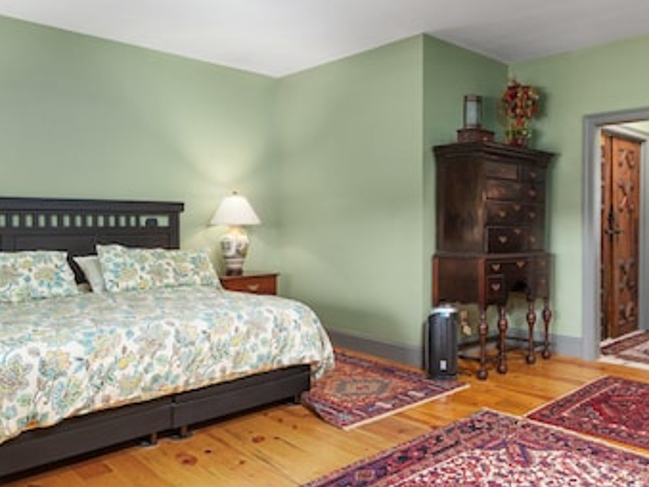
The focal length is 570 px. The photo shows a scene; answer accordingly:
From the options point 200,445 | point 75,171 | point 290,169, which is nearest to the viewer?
point 200,445

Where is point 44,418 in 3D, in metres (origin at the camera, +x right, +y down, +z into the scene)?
(-1.19, 0.76, 2.79)

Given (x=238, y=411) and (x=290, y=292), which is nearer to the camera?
(x=238, y=411)

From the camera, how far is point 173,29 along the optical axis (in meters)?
4.69

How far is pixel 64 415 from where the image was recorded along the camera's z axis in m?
2.85

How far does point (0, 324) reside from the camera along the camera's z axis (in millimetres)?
3097

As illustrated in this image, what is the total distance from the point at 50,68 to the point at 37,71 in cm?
10

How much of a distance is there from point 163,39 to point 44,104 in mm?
1035

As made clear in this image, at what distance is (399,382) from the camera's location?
406 cm

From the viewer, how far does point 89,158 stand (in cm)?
502

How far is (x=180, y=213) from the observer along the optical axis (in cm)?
548

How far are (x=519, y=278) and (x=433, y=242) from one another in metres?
0.77

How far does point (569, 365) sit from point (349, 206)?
2331mm

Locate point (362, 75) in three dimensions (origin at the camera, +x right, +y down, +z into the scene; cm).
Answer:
(36, -148, 494)

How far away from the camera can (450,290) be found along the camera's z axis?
440cm

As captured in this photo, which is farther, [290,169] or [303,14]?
[290,169]

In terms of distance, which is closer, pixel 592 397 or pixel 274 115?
pixel 592 397

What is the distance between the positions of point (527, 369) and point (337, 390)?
155 cm

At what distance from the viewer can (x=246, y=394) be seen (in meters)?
3.49

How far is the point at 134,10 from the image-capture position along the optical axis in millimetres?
4307

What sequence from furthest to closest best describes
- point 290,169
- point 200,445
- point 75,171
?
point 290,169 → point 75,171 → point 200,445

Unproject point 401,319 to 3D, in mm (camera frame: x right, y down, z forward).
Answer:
(656, 619, 4654)

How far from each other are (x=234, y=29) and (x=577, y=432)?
3.79 meters
